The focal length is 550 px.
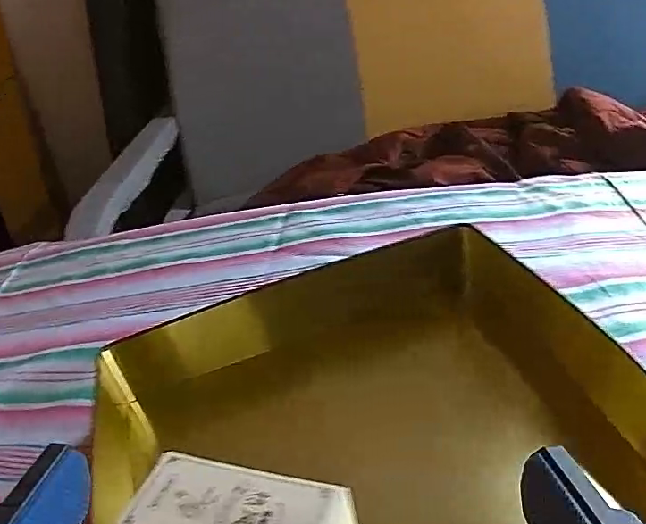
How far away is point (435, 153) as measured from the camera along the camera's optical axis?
76.7 cm

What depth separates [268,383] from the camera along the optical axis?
36.0 cm

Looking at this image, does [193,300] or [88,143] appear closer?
[193,300]

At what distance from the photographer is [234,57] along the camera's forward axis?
1.015 m

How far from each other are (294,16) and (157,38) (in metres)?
0.333

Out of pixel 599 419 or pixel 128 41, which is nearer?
pixel 599 419

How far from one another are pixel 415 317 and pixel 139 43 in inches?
38.86

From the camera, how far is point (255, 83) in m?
1.028

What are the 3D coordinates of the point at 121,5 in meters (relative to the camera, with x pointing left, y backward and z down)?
(0.432, -1.049, -0.566)

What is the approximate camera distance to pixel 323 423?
322 millimetres

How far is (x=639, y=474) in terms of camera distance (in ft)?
0.799

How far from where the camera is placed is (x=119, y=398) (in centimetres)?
33.7

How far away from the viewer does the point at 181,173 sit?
3.683ft

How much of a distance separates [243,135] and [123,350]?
783 millimetres

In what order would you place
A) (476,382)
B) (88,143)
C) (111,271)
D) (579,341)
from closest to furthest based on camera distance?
(579,341), (476,382), (111,271), (88,143)

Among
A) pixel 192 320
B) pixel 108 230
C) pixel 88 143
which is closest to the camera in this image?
pixel 192 320

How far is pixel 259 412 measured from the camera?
339 millimetres

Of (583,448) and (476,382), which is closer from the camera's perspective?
(583,448)

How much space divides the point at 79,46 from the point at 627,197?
1311 millimetres

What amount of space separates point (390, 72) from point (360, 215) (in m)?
0.563

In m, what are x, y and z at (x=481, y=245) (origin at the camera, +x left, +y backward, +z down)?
(-0.110, -0.373, -0.012)

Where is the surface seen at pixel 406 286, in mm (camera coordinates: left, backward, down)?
(-61, -397, 18)

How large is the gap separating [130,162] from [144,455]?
0.676m
